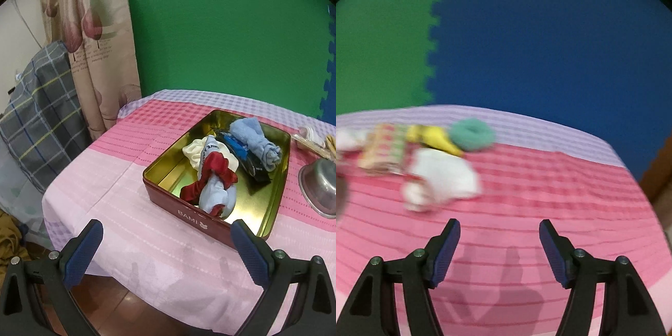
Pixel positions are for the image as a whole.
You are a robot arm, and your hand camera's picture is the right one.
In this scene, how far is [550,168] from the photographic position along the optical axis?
0.898 ft

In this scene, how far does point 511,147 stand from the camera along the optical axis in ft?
0.988

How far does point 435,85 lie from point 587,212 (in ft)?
1.469

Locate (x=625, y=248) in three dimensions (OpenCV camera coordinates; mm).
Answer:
(187, 117, 164)

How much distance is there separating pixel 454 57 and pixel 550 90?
261 millimetres

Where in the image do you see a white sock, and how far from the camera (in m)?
[445, 176], 0.171 m

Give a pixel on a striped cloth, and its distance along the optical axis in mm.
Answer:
(383, 147), 192 mm

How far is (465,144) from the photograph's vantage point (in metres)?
0.251

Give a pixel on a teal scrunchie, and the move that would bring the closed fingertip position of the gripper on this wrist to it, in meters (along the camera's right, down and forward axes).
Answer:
[474, 135], offset (-0.048, -0.102, 0.138)

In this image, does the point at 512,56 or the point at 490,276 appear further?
the point at 512,56

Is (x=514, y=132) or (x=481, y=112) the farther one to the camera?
(x=481, y=112)

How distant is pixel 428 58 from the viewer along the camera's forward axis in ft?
0.998

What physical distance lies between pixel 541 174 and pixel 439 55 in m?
0.375

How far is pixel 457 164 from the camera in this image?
7.63 inches

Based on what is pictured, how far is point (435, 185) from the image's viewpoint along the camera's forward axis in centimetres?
15.3

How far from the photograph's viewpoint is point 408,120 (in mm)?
319

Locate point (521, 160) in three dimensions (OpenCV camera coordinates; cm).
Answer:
(3.0, -1.2, 27.4)

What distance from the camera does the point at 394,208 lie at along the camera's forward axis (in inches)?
6.03

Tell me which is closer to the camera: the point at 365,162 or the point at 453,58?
the point at 365,162

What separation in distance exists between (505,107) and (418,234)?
36.6 cm
